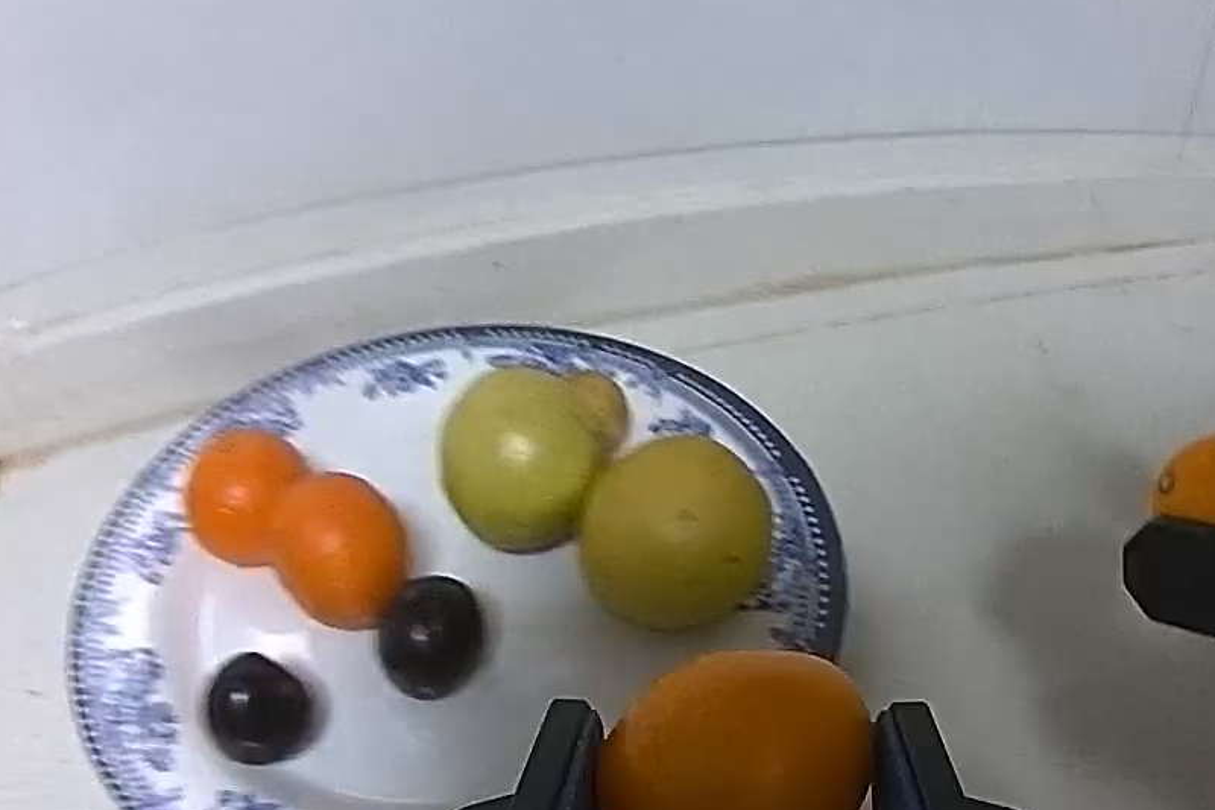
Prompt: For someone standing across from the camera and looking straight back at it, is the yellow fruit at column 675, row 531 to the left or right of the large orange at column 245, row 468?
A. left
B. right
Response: A

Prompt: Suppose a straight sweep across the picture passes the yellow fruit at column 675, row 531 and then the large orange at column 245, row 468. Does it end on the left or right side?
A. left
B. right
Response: A

